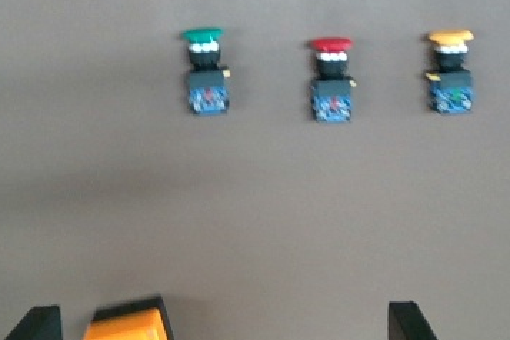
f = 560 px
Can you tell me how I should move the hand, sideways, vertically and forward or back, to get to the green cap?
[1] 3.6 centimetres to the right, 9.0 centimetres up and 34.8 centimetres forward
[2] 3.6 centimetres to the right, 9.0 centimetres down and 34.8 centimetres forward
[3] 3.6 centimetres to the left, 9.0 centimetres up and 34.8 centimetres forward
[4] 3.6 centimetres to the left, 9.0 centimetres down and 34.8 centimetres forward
[3] 3.6 centimetres to the left, 9.0 centimetres up and 34.8 centimetres forward
